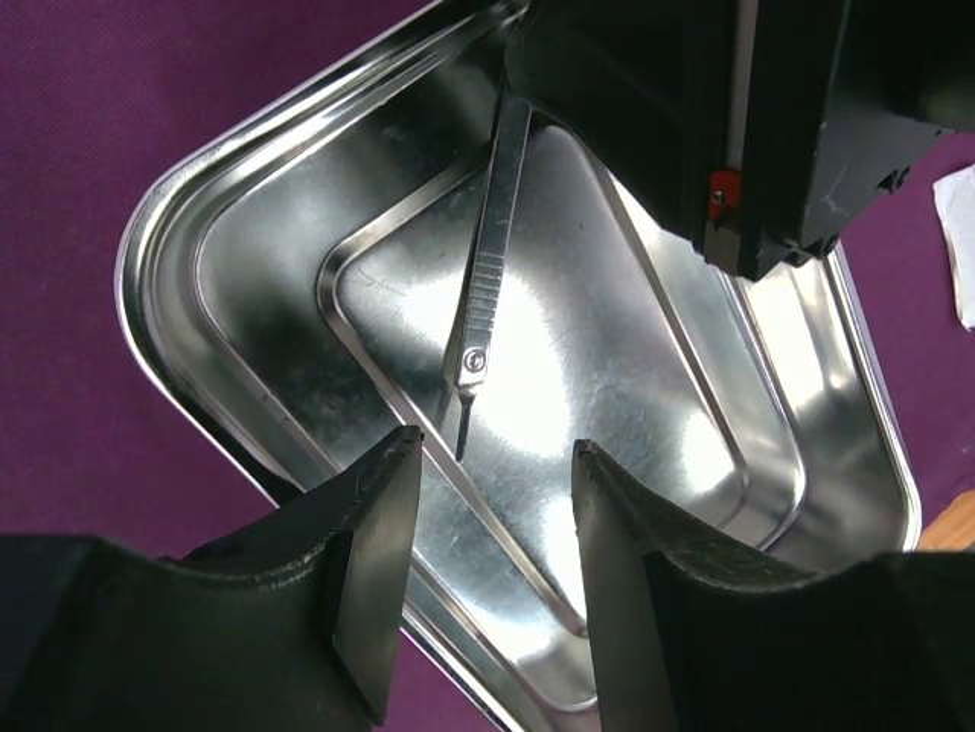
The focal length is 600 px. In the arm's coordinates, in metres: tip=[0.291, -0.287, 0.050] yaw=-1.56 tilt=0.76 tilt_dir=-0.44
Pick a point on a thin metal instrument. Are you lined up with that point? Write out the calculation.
Thin metal instrument: at (468, 349)
Spot straight below the gripper: (452, 409)
Offset right in the image ≈ -0.002 m
Offset up in the image ≈ 0.022 m
Image right, in the arm's axes = (cos(yaw), sin(yaw)) = (cos(-1.56), sin(-1.56)) = (0.011, -1.000)
Image up, in the arm's axes = (-sin(yaw), cos(yaw)) = (1.000, 0.011)
Move = offset right × image right + offset up × image up = -0.002 × (0.011, -1.000) + 0.022 × (1.000, 0.011) = (0.022, 0.002) m
New position = tip + move = (0.291, -0.287) + (0.022, 0.002) = (0.313, -0.285) m
Distance to move = √(0.022² + 0.002²) = 0.022 m
Lined up (within 0.02 m)? 0.022 ≥ 0.02, so no
